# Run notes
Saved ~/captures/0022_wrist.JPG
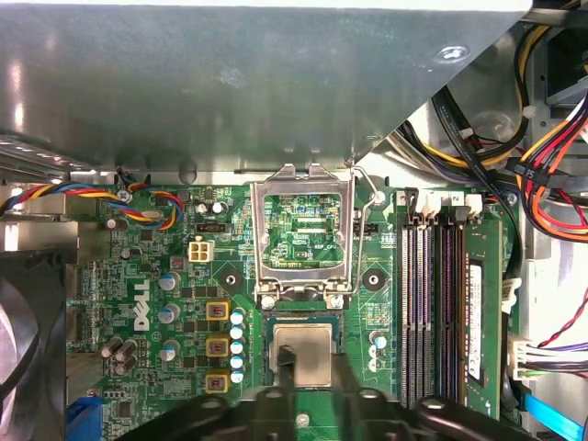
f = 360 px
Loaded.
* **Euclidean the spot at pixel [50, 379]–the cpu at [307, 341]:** 11.1cm
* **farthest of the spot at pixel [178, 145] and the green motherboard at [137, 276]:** the green motherboard at [137, 276]
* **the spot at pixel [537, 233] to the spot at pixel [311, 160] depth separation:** 3.1cm
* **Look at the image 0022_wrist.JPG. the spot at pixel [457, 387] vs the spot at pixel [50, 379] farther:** the spot at pixel [457, 387]
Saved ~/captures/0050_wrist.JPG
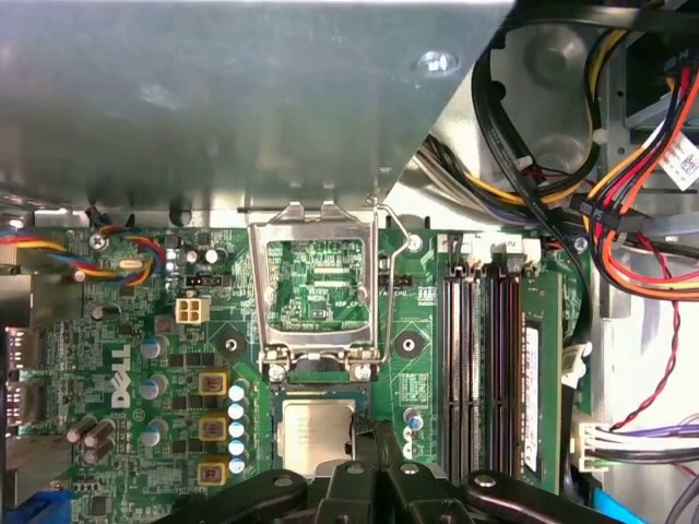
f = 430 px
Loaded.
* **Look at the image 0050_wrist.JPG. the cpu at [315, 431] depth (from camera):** 17.8cm
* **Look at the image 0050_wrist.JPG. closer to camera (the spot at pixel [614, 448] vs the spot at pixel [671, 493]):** the spot at pixel [614, 448]
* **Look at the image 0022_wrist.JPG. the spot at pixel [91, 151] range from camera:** 14.9cm
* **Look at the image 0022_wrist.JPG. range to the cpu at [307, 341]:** 18.7cm
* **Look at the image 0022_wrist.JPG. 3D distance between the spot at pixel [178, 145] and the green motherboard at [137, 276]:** 8.6cm
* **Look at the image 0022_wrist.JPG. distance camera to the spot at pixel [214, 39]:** 6.1cm
